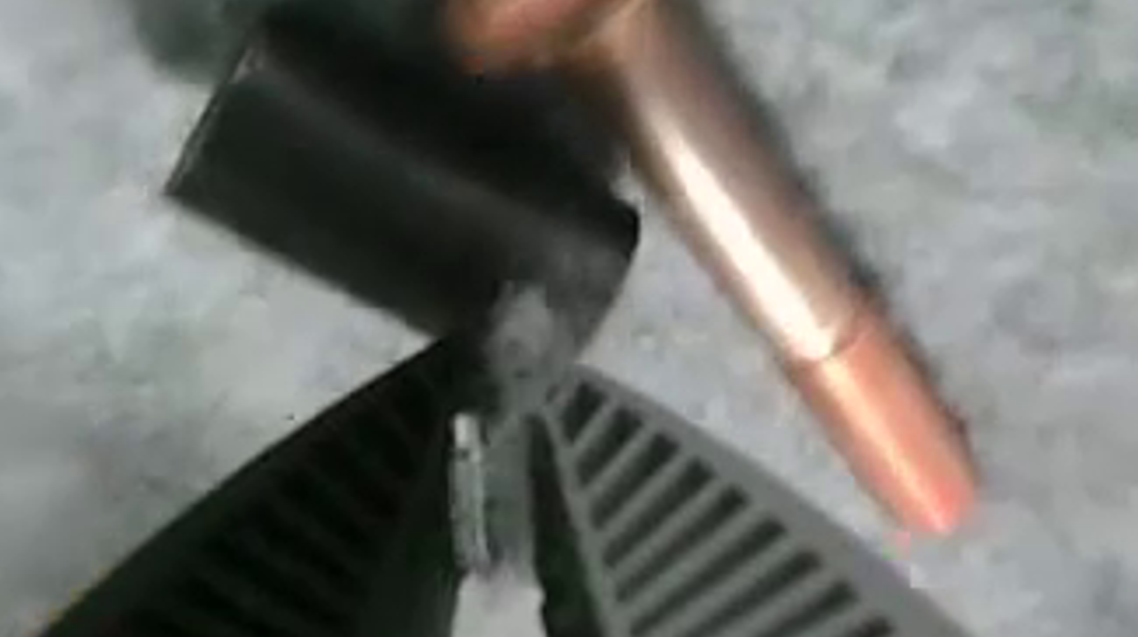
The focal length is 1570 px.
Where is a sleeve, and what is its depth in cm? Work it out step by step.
Pixel: (393, 194)
Edges: (218, 85), (619, 293)
Size in pixels = sqrt((619 - 218)**2 + (293 - 85)**2) = 452 px
Physical size ~ 3.5 cm
Distance = focal length * physical size / size in pixels = 1570 * 3.5 / 452 = 12.2 cm
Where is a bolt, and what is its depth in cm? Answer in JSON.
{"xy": [681, 141], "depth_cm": 11.8}
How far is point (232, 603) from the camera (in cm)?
9.6
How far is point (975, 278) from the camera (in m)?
0.13
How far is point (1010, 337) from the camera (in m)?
0.14
